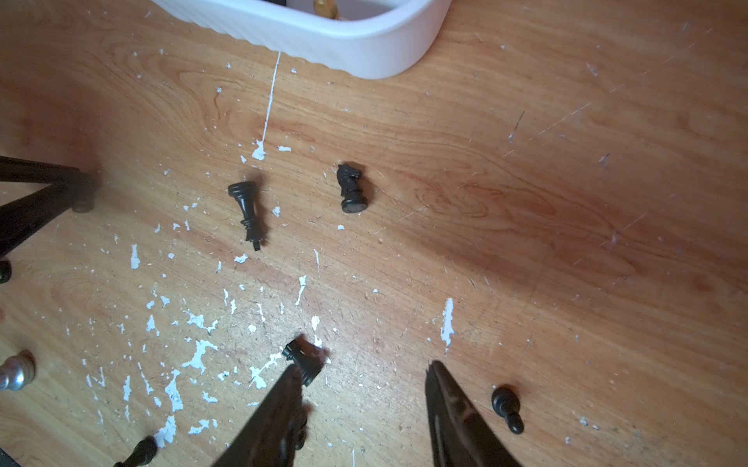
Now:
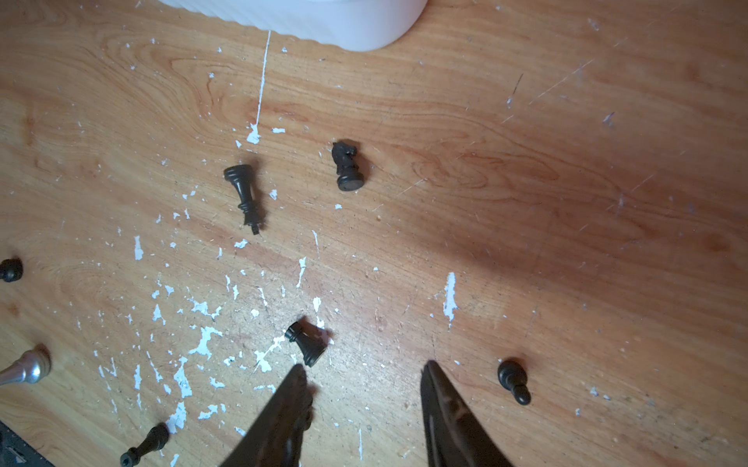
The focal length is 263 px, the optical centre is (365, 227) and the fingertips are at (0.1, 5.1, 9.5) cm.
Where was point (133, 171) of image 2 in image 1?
[134, 179]
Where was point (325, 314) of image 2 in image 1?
[323, 333]
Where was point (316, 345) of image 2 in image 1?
[313, 365]
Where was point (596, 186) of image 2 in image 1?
[591, 223]
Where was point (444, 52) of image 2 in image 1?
[450, 85]
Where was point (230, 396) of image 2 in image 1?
[223, 411]
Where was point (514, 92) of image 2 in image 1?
[515, 128]
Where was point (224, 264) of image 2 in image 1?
[223, 277]
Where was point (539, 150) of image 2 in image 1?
[538, 185]
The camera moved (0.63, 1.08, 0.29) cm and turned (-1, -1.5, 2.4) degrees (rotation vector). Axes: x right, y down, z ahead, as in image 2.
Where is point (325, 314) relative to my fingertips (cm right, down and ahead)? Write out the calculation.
Match in image 1: (323, 333)
Lens distortion: small, but non-square pixels can throw off triangulation
Depth by eye ~ 18.7 cm
Right of the camera ~ -2.9 cm
Down from the camera ~ 5.7 cm
Offset = (right, down, depth) - fingertips = (-2.9, 5.7, 18.7) - (0.1, 5.1, 9.5) = (-3.0, 0.6, 9.2) cm
If I closed now, would that point be between the fingertips? no
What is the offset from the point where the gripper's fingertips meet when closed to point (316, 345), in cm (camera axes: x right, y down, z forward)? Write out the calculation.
Match in image 1: (313, 365)
Lens distortion: small, but non-square pixels can throw off triangulation
Depth by eye ~ 17.9 cm
Right of the camera ~ -3.4 cm
Down from the camera ~ 7.5 cm
Offset = (right, down, depth) - fingertips = (-3.4, 7.5, 17.9) - (0.1, 5.1, 9.5) = (-3.5, 2.4, 8.4) cm
If I closed now, would that point be between the fingertips? no
